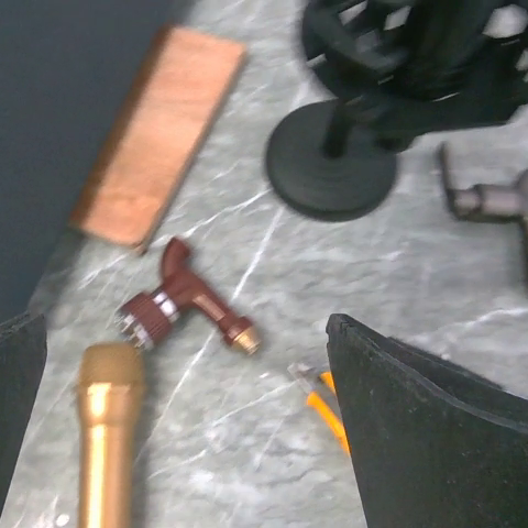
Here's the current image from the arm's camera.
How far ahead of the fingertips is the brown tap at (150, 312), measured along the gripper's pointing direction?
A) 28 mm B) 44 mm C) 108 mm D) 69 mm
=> C
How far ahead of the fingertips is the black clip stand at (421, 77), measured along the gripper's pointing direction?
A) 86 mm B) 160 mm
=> A
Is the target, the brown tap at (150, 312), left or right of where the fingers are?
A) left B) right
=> A
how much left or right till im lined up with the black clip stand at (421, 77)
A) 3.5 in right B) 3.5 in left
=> A
